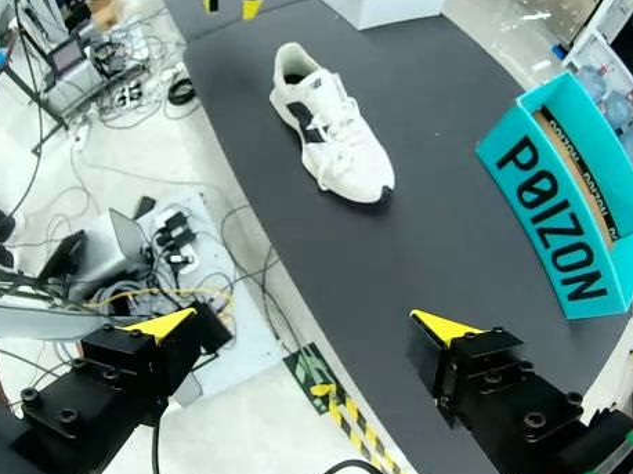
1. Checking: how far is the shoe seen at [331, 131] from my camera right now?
About 412 millimetres from the camera.
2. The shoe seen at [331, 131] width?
Close to 105 millimetres.
